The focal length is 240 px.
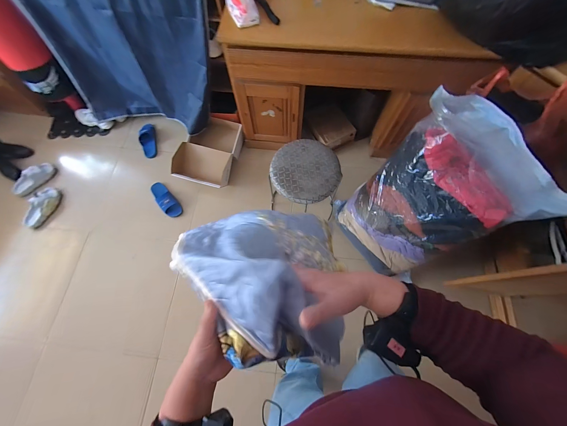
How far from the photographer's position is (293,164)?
1010mm

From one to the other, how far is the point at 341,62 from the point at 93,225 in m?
1.675

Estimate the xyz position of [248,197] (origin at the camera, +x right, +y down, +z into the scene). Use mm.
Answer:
(-240, -109, 1634)

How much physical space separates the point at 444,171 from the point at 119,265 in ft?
6.052

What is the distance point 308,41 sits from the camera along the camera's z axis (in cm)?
92.9

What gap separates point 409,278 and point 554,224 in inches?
24.93

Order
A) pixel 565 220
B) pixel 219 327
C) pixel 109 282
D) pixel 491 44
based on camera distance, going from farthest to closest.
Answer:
pixel 109 282 > pixel 565 220 > pixel 491 44 > pixel 219 327

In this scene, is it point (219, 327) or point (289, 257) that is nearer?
point (219, 327)

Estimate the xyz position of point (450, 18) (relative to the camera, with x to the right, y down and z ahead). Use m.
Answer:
(0.568, -0.661, 0.812)

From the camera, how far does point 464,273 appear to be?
1382mm

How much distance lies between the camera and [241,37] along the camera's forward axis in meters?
0.896

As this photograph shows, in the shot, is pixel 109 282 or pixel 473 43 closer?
pixel 473 43

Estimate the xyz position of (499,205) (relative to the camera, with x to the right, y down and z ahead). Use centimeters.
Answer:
(70.4, -2.3, 78.0)

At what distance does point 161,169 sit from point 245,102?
0.739 meters

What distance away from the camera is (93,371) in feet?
4.906

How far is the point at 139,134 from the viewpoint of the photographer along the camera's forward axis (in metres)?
1.540

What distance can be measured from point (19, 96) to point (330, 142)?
178.9 centimetres

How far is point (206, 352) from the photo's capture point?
0.311 meters

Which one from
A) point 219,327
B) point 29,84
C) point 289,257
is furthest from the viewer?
point 29,84

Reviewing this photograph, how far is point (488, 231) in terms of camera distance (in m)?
0.845

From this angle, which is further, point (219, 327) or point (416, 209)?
point (416, 209)

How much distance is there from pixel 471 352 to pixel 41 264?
6.745 feet

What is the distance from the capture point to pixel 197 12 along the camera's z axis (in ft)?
3.188
